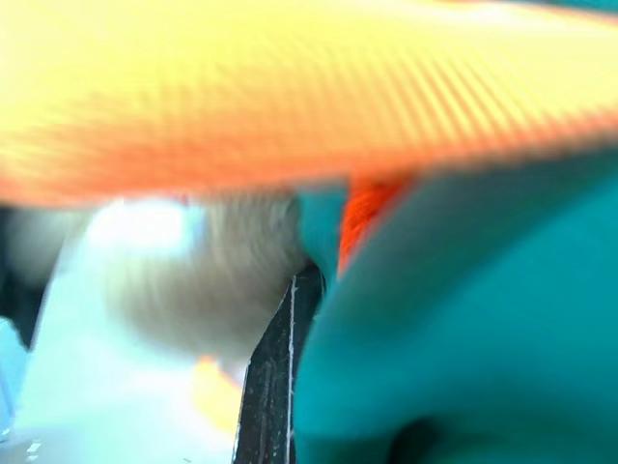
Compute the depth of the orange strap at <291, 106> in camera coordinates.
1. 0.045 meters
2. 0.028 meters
1
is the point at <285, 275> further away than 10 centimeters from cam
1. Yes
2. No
2
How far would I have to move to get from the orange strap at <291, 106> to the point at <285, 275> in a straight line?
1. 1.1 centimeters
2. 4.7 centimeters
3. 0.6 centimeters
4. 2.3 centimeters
2
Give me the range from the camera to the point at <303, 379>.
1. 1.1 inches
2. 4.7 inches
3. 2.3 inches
3
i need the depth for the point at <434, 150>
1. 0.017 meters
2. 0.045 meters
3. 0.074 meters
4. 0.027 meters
2
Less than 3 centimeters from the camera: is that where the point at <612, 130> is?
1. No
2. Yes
1
